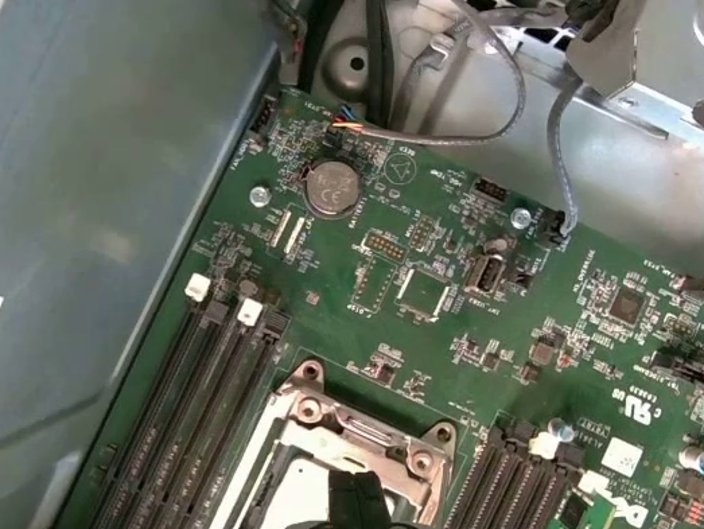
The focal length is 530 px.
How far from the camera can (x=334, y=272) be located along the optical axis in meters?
0.20

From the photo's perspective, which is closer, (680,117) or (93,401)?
(680,117)

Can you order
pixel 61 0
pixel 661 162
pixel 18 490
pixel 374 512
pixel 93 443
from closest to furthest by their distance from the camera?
1. pixel 61 0
2. pixel 374 512
3. pixel 18 490
4. pixel 93 443
5. pixel 661 162

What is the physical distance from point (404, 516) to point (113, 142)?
162 millimetres

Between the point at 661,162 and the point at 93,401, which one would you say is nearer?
the point at 93,401

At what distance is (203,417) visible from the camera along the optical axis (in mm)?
196

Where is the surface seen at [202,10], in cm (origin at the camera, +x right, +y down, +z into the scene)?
(-3.7, -6.3, 13.0)

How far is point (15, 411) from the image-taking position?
0.417ft

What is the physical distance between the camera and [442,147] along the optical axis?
0.22m

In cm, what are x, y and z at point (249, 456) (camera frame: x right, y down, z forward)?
(-3.9, 7.3, 19.8)

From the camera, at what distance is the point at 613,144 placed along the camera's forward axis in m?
0.23

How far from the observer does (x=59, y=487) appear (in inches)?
7.58

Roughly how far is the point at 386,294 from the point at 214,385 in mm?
74

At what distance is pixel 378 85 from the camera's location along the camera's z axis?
0.719 feet

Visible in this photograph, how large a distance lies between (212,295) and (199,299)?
1.4cm

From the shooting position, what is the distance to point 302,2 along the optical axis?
0.680ft

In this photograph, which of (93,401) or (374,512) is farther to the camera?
(93,401)

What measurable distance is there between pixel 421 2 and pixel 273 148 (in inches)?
3.65

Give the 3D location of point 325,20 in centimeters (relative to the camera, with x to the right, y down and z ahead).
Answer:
(-1.1, -10.2, 22.4)

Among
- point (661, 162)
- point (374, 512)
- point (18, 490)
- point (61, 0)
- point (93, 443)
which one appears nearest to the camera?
point (61, 0)

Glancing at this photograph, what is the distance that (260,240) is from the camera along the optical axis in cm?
20.4

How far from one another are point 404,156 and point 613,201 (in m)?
0.09

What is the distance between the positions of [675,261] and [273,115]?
0.18 metres
